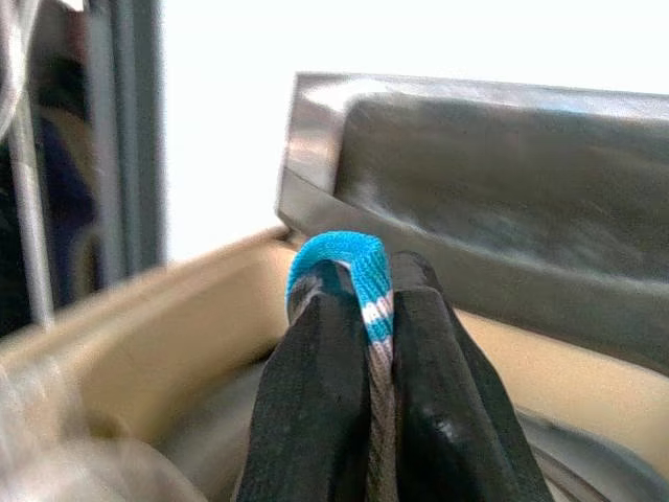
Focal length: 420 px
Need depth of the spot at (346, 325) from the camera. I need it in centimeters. 6.7
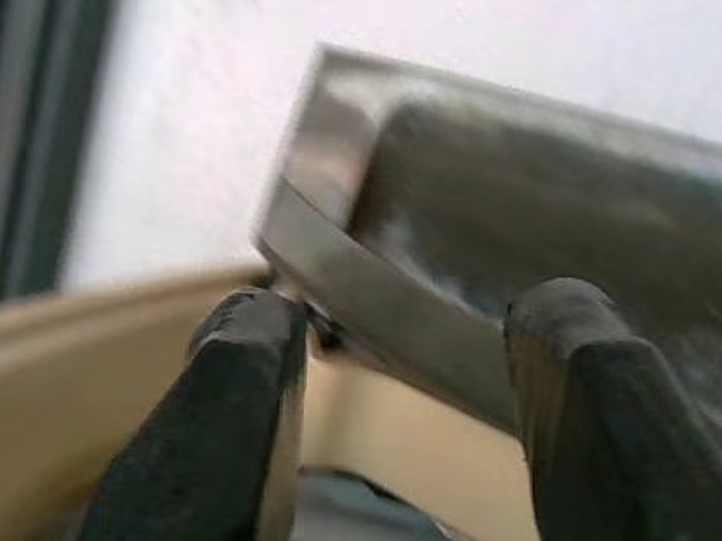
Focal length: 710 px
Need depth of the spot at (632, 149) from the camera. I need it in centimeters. 35.5
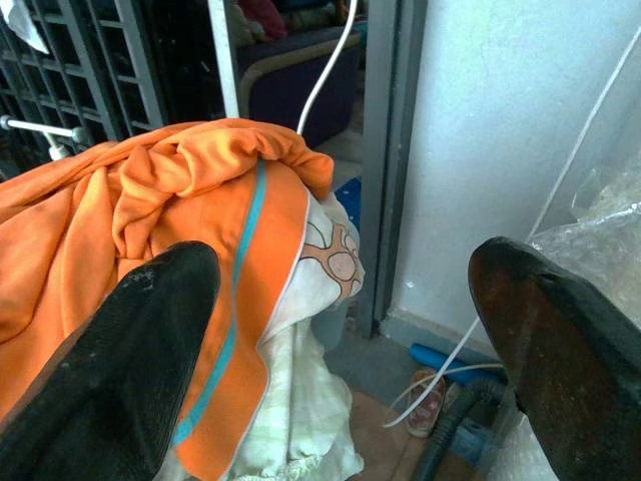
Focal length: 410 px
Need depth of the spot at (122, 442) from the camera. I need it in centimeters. 6.2
